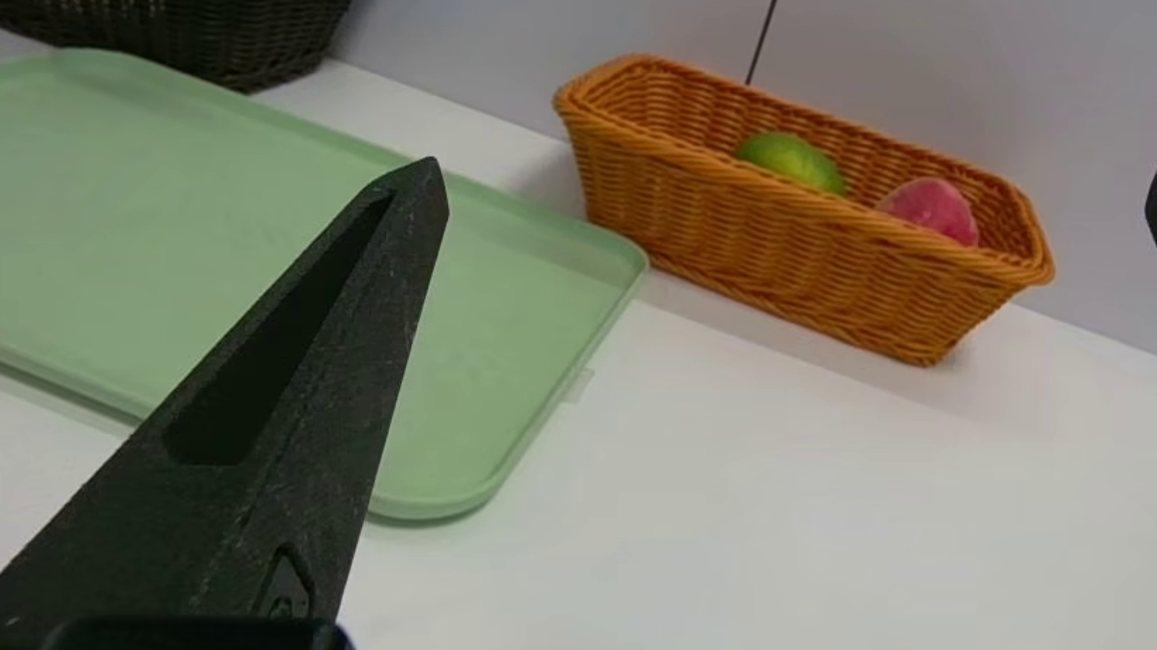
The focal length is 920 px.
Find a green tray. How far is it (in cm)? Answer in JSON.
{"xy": [65, 203], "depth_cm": 41.9}
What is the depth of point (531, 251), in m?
0.51
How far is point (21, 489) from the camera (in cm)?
27.4
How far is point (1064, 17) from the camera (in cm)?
60.3
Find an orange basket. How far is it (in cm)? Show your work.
Pixel: (785, 246)
Opposite edges: (570, 134), (1018, 291)
Span in pixels = √((1018 - 570)² + (291 - 134)²) = 475 px
Actual span ≈ 25.4 cm
Distance from the camera = focal length · actual span / span in pixels = 920 · 25.4 / 475 = 49.2 cm
